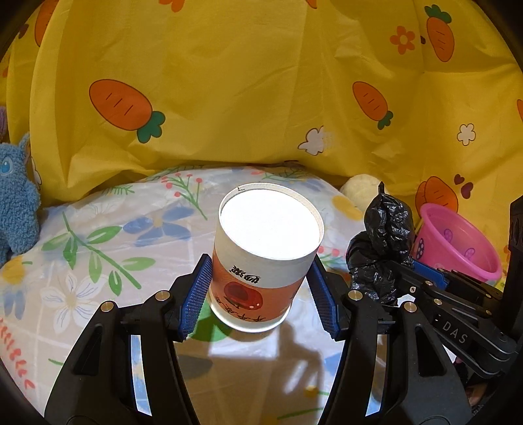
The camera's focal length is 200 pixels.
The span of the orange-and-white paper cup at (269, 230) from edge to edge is five centimetres.
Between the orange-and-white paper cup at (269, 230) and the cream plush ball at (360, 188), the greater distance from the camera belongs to the cream plush ball.
